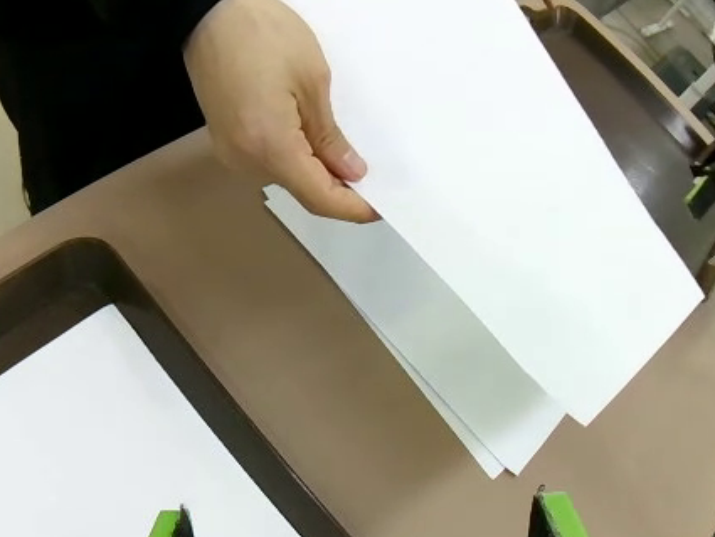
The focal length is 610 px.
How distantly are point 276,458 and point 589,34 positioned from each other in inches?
28.39

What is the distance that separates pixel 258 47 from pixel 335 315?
0.237 meters

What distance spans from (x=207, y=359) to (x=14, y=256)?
0.540ft

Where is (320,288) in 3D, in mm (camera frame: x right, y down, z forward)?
(-28, 15, 466)

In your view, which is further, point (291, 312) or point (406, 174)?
point (291, 312)

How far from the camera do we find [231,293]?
44.0 cm

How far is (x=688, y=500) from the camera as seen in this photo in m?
0.488

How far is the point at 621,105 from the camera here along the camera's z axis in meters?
0.740

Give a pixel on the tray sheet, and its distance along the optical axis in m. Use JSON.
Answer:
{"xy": [79, 504], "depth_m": 0.331}

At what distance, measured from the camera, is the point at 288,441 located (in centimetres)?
40.1

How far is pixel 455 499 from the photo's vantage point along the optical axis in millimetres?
418

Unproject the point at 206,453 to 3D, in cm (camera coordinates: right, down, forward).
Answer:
(-9.9, 12.0, 37.4)

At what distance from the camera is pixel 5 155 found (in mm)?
1423

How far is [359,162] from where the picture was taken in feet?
0.982

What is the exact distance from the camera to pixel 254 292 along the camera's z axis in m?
0.447

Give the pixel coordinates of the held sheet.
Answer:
[502, 169]

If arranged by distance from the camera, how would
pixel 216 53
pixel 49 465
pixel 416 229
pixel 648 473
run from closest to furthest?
pixel 216 53
pixel 416 229
pixel 49 465
pixel 648 473

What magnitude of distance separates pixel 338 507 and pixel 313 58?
0.932 feet

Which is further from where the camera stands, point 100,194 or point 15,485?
point 100,194
